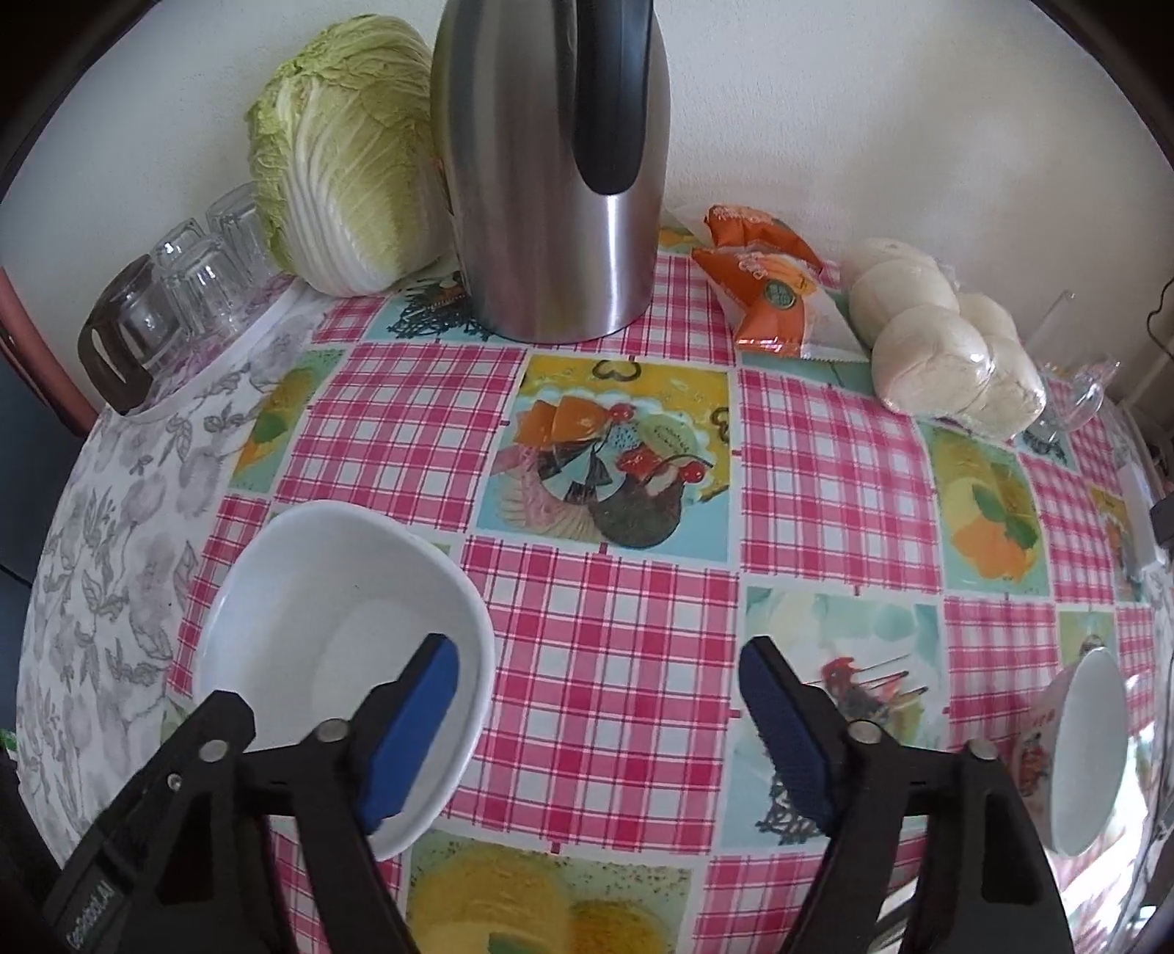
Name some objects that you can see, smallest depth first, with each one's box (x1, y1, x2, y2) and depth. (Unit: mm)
white bowl: [194, 501, 494, 860]; 168 mm
bag of white buns: [872, 304, 992, 417]; 190 mm
bag of white buns: [848, 258, 959, 347]; 209 mm
orange snack packet: [692, 248, 867, 361]; 220 mm
orange snack packet: [704, 205, 823, 273]; 256 mm

